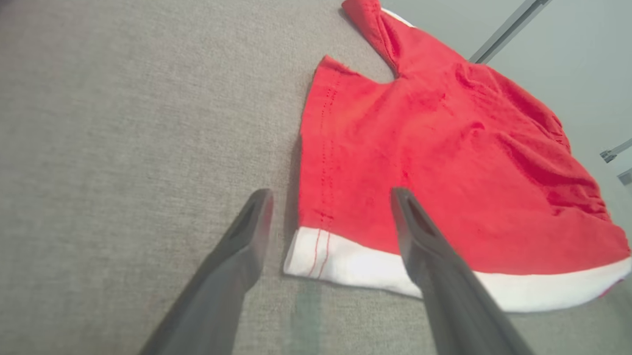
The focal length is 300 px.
how far away is point x=309, y=224 from point x=301, y=59
[centimeters] A rough figure will do.
=> 13
Distance of point x=544, y=27 from the lens (centimeters)? A rough figure will do.
=> 71
Say the depth of point x=309, y=224. [centimeters] A rough figure will do.
=> 14
